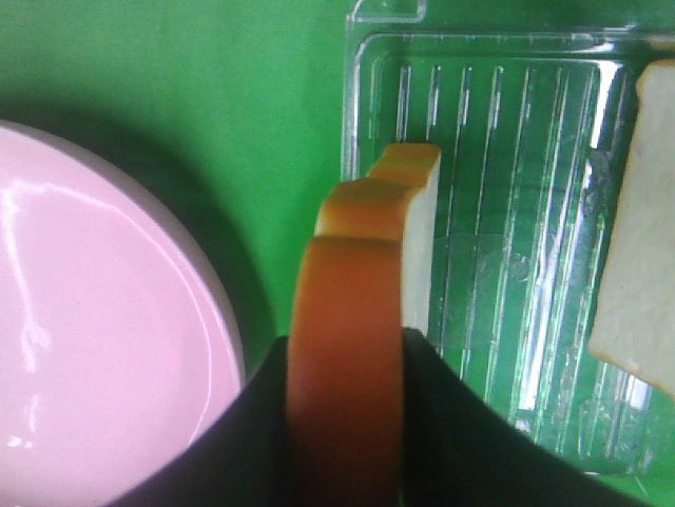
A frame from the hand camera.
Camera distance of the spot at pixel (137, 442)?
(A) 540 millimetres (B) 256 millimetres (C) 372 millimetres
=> B
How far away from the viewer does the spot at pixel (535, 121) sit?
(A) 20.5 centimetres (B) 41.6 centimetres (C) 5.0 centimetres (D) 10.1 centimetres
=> A
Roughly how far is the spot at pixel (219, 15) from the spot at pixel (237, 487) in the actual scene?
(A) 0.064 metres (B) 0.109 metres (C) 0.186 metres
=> C
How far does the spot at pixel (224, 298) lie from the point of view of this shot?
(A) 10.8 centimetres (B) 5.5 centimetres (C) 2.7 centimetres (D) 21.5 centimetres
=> D
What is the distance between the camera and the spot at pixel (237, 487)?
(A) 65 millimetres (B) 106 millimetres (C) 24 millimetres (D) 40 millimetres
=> A
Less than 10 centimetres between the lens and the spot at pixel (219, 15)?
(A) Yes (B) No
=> B
